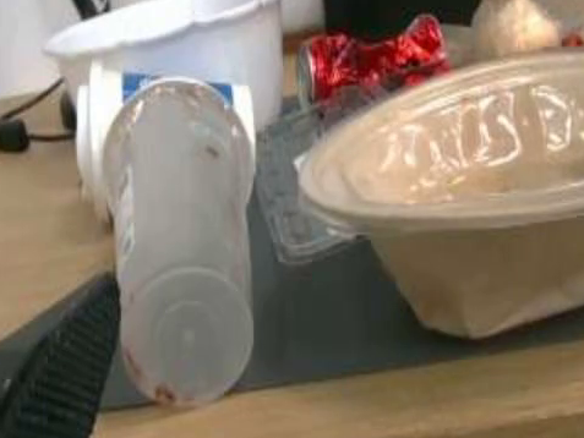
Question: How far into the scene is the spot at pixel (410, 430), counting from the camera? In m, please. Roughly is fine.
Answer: 0.24 m.

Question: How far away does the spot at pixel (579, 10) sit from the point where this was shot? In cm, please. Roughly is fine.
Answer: 72 cm.

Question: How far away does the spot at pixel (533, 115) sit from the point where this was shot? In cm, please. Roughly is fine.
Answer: 32 cm.

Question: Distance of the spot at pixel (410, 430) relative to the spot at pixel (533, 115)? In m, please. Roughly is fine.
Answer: 0.16 m.

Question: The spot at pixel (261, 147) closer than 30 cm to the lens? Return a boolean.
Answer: False

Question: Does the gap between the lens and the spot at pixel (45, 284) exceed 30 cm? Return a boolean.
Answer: True

